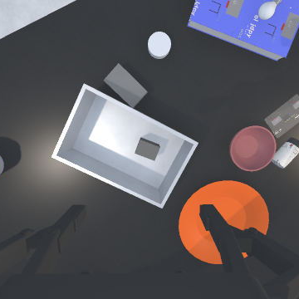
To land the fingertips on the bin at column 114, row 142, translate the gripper 74 mm to the left, 3 mm up and 280 mm forward.
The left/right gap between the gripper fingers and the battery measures 288 mm to the right.
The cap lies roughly 335 mm from the fingertips.
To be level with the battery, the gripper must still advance 262 mm.
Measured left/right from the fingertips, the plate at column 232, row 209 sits 193 mm to the right.
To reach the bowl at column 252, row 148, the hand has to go right.
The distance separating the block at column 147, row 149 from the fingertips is 243 mm.
